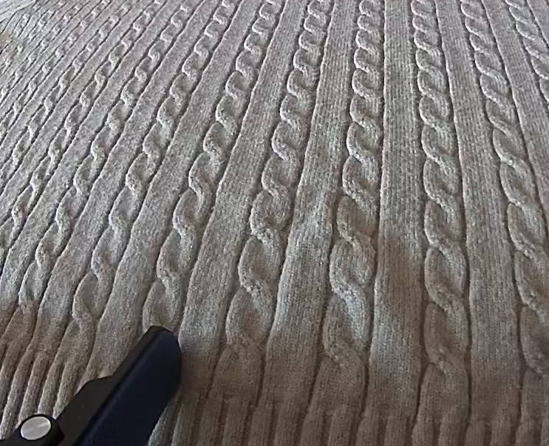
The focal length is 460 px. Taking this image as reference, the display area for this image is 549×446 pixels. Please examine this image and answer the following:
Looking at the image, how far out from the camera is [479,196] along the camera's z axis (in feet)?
0.430

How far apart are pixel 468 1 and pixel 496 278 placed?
0.180 m

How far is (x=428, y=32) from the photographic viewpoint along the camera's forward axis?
0.197 metres

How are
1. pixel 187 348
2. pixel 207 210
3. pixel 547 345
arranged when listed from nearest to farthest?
1. pixel 547 345
2. pixel 187 348
3. pixel 207 210

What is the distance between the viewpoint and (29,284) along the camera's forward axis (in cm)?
14.3

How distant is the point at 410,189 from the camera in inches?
5.41

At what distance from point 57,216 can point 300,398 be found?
0.374ft

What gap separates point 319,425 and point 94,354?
6.7 centimetres

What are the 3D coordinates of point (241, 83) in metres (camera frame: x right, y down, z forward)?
(-0.015, -0.060, 0.192)

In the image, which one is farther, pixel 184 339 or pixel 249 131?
pixel 249 131

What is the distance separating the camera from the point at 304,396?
0.105 m

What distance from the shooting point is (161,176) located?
162mm

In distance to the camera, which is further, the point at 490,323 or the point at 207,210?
the point at 207,210

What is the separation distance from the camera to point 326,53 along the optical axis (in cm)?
19.7

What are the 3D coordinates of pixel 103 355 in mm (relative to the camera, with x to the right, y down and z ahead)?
(-50, 38, 121)

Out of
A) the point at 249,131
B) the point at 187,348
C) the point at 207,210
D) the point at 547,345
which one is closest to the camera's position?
the point at 547,345

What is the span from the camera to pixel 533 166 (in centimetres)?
13.4

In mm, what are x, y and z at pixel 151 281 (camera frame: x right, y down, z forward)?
(-38, 18, 134)

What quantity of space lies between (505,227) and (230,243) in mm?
83

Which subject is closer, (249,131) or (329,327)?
(329,327)

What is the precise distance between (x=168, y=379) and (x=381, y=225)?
0.074 meters

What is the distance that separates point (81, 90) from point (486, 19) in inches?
8.44

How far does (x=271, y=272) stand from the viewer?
129mm
